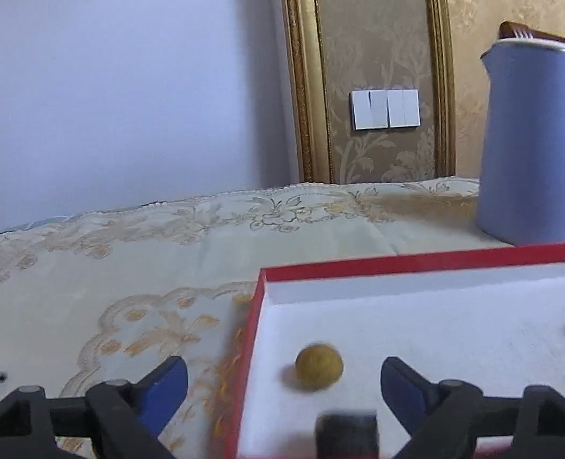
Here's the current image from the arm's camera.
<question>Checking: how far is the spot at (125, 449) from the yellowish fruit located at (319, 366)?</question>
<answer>17.1 centimeters</answer>
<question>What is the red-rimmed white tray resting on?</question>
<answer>A patterned tablecloth</answer>
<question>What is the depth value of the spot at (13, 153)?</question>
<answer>78.7 centimeters</answer>
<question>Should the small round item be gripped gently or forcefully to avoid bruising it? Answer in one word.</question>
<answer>Gently</answer>
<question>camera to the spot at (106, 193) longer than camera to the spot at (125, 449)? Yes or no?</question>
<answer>yes</answer>
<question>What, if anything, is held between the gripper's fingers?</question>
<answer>Nothing</answer>
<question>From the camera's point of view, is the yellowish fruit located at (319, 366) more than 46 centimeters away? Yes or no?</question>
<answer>no</answer>
